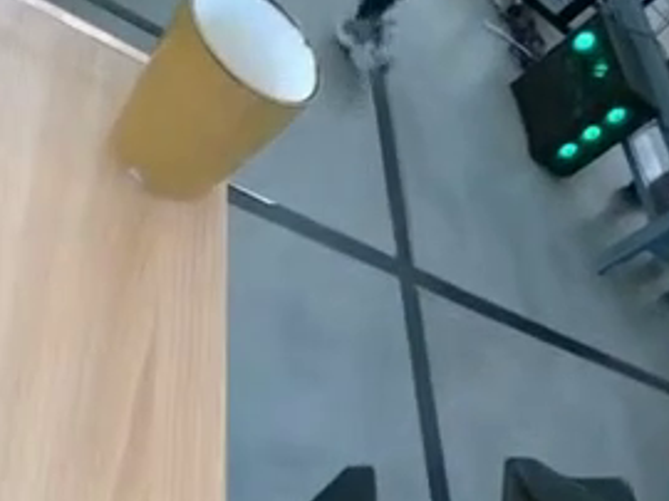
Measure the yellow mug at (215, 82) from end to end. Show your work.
Real size: about 13.9 cm
Edges: (135, 172), (282, 8)
Size in pixels = sqrt((282 - 135)^2 + (172 - 8)^2) = 220 px
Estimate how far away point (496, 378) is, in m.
2.51
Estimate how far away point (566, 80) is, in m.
3.37
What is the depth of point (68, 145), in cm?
50.2
